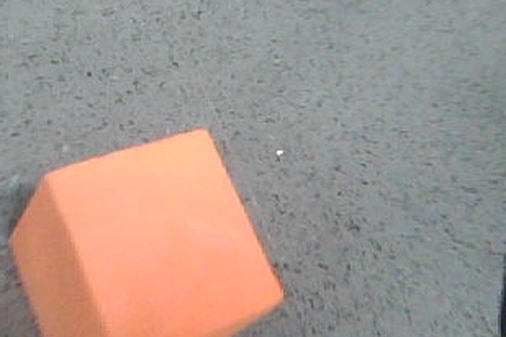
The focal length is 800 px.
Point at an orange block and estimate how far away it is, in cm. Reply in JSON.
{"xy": [143, 265], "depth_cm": 23.6}
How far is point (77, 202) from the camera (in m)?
0.24
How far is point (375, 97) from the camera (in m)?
0.40
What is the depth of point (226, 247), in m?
0.25
